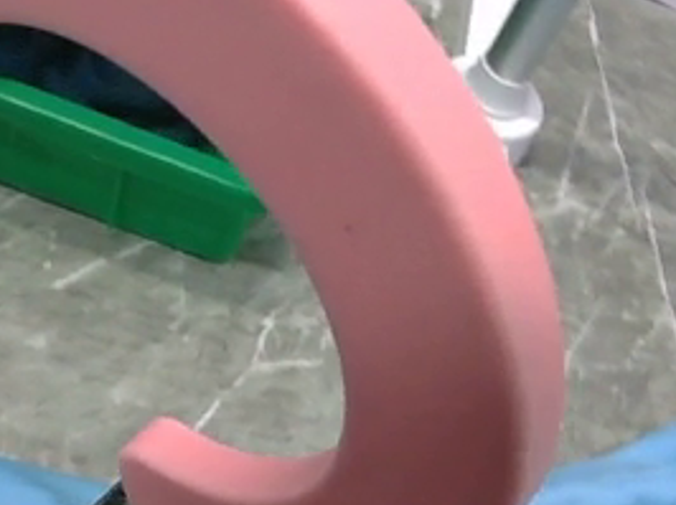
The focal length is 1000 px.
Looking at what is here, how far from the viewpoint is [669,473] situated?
0.399 meters

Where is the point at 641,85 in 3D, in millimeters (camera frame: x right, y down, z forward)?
(173, -94, 590)

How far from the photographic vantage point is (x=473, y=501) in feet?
0.277

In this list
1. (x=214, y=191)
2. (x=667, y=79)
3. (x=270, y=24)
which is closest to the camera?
(x=270, y=24)

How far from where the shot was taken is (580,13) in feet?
2.013

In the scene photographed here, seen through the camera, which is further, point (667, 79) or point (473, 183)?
point (667, 79)

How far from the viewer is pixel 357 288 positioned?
7.9 cm

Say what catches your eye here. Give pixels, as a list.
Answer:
- hanger [364, 194]

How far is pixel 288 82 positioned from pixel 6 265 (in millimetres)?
335

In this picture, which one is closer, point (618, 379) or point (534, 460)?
point (534, 460)

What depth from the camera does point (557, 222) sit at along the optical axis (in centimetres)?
49.6

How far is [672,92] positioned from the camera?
0.596 m

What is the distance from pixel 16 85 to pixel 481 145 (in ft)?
1.027

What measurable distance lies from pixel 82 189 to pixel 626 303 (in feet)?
0.841

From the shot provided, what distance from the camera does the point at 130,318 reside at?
1.264 ft

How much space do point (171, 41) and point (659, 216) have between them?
1.580 feet

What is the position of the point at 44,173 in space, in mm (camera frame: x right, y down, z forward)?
(-114, -30, 388)

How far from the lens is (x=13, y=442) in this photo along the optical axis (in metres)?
0.338
